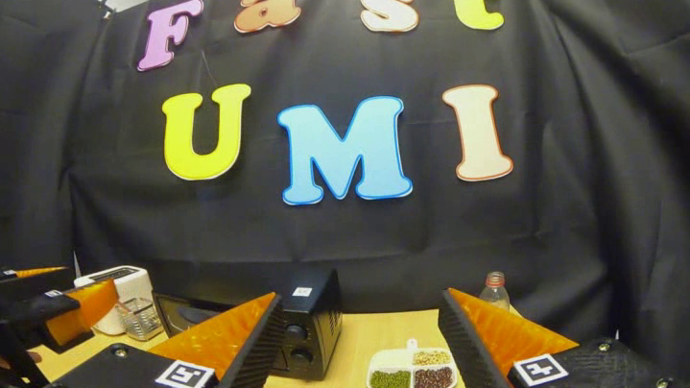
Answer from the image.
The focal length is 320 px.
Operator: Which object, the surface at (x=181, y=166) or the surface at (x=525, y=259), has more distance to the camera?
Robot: the surface at (x=181, y=166)
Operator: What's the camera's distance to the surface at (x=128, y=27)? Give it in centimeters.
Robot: 90.8 cm
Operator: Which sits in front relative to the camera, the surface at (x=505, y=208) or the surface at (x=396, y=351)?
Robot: the surface at (x=396, y=351)
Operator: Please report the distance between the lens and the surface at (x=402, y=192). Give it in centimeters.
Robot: 79.0 cm
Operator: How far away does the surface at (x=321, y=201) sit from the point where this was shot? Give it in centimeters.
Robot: 81.4 cm
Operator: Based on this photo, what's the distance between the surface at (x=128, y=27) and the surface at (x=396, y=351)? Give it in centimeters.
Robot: 159.4 cm
